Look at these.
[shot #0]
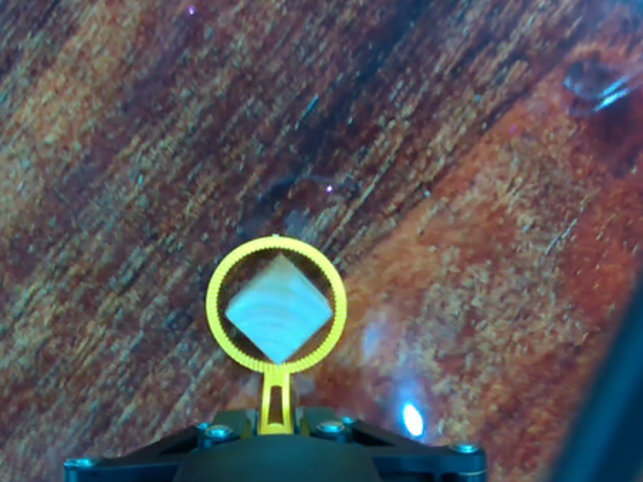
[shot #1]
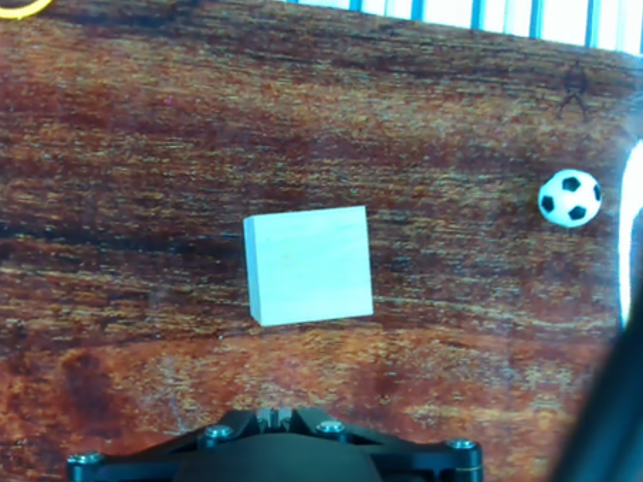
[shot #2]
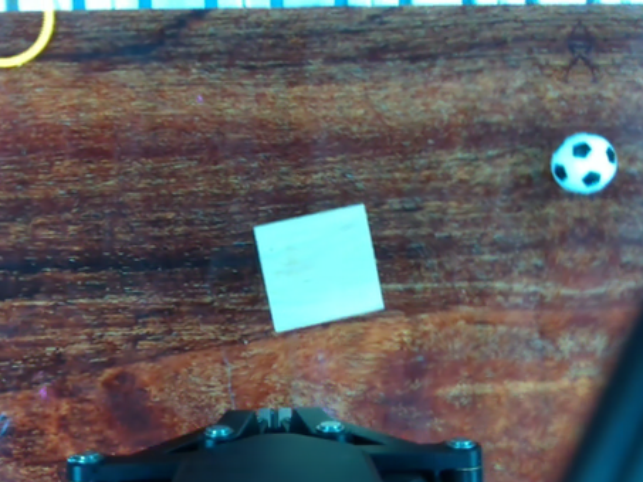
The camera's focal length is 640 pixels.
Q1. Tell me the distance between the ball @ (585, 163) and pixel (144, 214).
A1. Around 26.6 cm.

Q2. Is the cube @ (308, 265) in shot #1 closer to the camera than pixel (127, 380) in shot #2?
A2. Yep.

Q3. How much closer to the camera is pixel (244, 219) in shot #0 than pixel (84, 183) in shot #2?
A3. 11.4 cm.

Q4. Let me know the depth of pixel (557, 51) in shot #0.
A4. Around 28.2 cm.

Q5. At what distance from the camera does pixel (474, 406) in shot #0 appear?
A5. Around 29.0 cm.

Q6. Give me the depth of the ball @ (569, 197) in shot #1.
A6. Around 40.0 cm.

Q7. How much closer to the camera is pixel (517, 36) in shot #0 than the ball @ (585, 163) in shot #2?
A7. 10.9 cm.

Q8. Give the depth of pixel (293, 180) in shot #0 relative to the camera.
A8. Around 27.7 cm.

